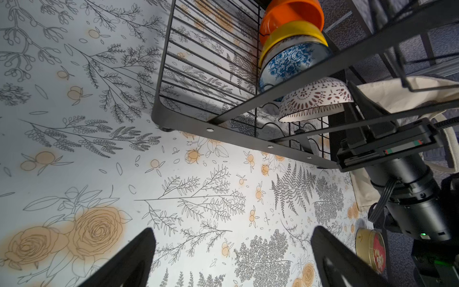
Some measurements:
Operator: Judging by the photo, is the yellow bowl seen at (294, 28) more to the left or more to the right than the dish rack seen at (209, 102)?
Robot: Right.
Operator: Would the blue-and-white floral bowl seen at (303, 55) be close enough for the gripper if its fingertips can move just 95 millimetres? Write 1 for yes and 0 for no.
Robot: 0
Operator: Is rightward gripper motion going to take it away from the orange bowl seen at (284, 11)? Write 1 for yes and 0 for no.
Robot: 0
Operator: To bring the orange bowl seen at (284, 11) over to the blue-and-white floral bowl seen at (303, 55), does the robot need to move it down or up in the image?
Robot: Down.
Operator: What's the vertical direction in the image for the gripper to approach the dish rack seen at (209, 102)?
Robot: Up.
